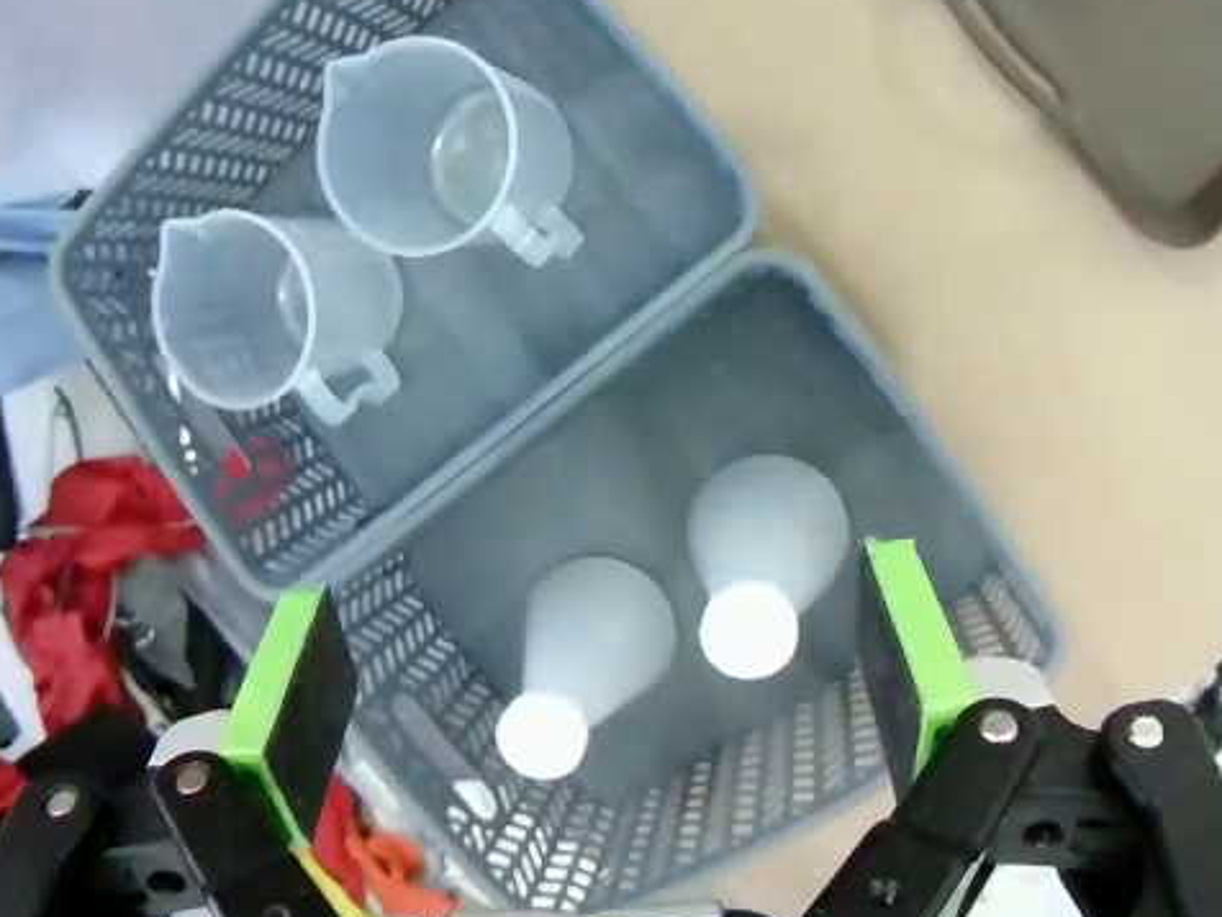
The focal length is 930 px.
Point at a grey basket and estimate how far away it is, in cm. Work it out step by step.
Location: (286, 491)
Endpoints: (135, 428), (614, 24)
Size in the image = sqrt((614 - 135)^2 + (428 - 24)^2) = 627 px
Actual size ≈ 32.6 cm
Distance from the camera = focal length * actual size / size in the image = 930 * 32.6 / 627 = 48.4 cm
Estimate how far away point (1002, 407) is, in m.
0.44
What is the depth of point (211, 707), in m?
1.49
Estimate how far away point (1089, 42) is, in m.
0.40
